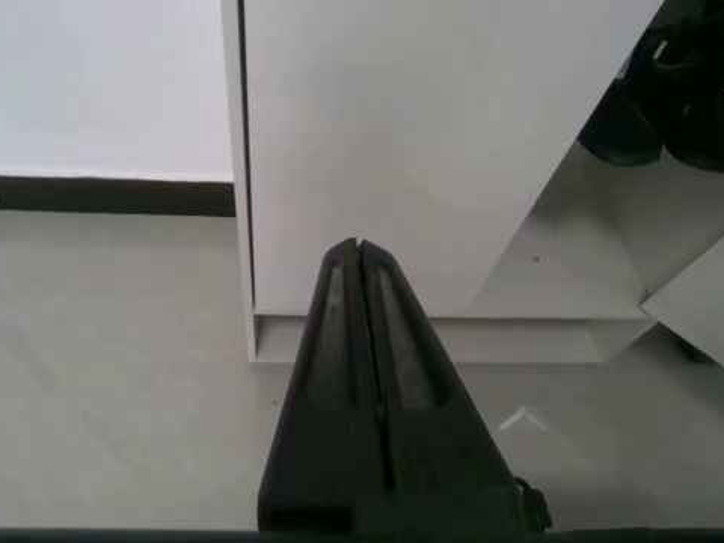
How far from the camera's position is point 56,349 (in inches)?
18.74

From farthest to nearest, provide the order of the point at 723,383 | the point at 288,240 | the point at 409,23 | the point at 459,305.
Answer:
the point at 723,383 > the point at 459,305 > the point at 288,240 > the point at 409,23

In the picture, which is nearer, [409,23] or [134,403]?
[409,23]

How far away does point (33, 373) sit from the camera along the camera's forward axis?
18.07 inches

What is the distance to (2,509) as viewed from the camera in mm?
392

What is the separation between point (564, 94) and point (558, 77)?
0.042ft

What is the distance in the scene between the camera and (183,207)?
1.874 ft

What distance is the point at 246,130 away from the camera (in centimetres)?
26.9

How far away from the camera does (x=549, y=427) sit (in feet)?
1.77

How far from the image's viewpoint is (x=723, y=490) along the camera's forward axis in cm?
53.6

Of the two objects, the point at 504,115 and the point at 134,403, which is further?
the point at 134,403

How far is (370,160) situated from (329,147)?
0.090 feet

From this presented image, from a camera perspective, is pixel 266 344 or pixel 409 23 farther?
pixel 266 344

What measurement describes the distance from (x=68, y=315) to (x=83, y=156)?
17.4 centimetres

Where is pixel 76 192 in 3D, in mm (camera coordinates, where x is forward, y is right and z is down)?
(535, -328, -91)

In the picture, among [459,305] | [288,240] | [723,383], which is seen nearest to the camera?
[288,240]

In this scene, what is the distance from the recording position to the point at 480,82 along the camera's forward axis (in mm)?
265

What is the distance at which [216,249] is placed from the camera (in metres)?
0.57

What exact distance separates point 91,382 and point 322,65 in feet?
1.30

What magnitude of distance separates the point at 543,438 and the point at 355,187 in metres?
0.37

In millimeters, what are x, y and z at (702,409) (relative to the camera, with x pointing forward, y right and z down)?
(585, 382, 156)

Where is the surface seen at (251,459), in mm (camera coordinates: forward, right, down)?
(456, -106, 178)

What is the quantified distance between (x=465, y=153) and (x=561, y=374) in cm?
37.0
